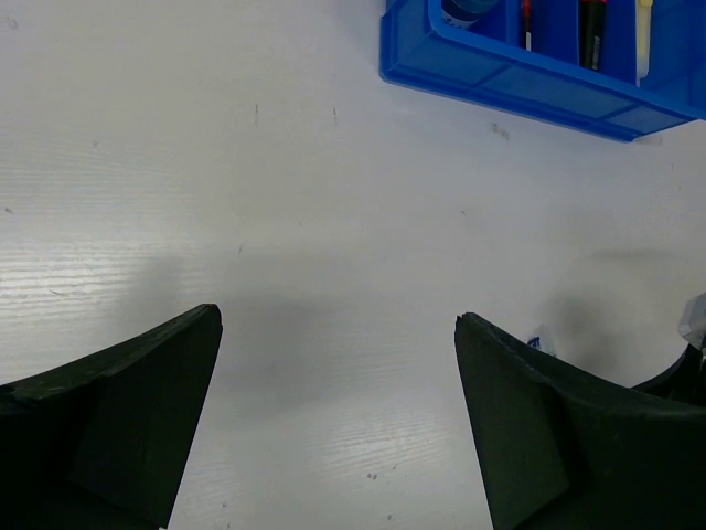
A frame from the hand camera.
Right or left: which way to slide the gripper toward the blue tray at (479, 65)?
right
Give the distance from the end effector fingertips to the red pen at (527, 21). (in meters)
0.424
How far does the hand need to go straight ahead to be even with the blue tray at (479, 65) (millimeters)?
264
